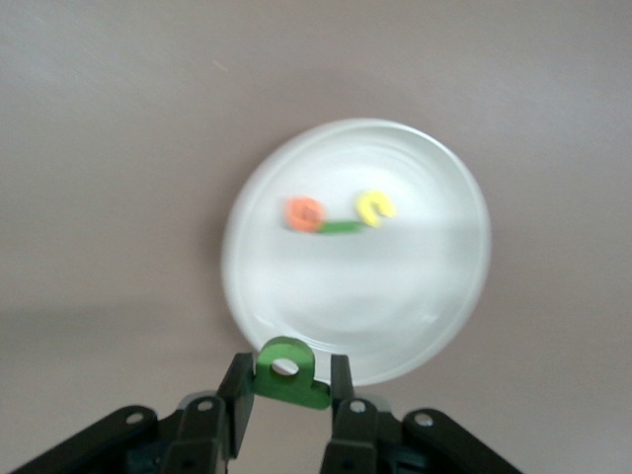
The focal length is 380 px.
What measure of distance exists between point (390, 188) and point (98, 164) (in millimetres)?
203

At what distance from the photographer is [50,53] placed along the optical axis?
22.7 centimetres

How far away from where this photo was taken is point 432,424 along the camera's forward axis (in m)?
0.106

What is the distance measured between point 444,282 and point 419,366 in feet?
0.274

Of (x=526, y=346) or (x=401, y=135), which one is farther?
(x=526, y=346)

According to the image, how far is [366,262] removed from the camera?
0.993ft

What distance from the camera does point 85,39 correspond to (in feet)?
0.751

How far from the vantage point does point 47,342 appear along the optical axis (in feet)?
0.867

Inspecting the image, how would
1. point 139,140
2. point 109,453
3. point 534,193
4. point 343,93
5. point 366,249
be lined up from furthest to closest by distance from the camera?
point 534,193 > point 366,249 > point 343,93 > point 139,140 > point 109,453

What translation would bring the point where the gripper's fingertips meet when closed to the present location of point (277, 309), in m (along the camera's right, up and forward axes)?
(-0.020, 0.005, 0.129)

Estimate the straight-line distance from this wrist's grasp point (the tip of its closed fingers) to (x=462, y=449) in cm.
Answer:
8.2

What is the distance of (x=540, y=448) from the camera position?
40.1 centimetres

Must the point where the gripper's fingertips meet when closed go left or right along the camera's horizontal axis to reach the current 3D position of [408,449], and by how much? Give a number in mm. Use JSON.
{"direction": "right", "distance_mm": 36}

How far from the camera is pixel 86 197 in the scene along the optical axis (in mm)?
249

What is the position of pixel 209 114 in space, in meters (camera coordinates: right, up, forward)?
(-0.073, 0.083, 0.255)

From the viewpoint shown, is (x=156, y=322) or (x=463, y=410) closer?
(x=156, y=322)

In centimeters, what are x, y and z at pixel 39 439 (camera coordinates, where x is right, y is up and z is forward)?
(-20.5, -14.8, 27.9)

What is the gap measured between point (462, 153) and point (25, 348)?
1.153 feet

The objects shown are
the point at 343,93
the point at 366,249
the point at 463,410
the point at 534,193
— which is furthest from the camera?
the point at 463,410

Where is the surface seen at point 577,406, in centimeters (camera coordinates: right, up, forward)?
(27.3, -17.7, 39.9)

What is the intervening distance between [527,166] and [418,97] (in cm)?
11.7

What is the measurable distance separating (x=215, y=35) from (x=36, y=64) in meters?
0.108

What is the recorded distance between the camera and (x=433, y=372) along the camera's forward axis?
0.347 meters

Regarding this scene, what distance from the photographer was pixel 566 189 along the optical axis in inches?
13.19

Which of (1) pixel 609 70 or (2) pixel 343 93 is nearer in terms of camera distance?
(2) pixel 343 93

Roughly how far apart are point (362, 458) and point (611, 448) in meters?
0.502

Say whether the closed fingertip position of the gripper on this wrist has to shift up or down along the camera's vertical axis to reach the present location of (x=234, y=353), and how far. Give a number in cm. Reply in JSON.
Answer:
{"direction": "down", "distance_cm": 3.0}
